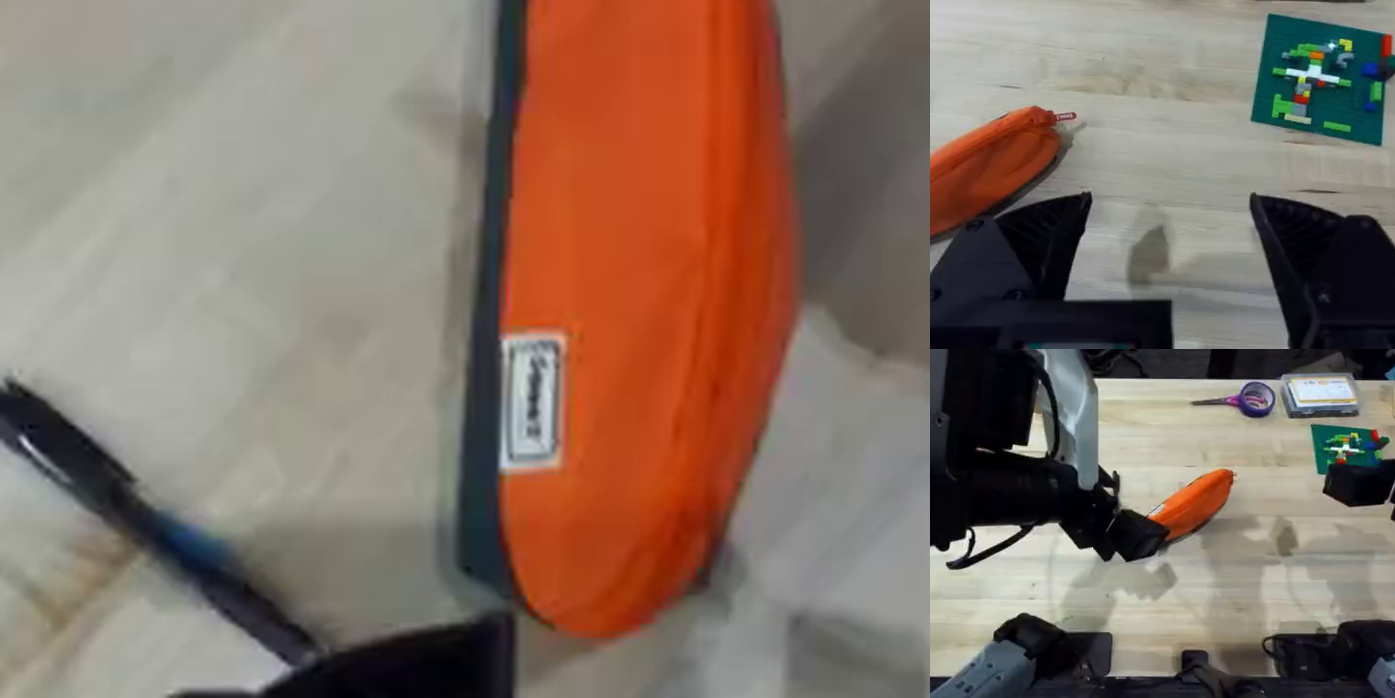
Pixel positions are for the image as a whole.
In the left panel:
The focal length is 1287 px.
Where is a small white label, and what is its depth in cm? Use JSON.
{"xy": [535, 395], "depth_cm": 34.3}
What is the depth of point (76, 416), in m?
0.38
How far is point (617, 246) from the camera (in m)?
0.32
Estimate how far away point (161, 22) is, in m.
0.39
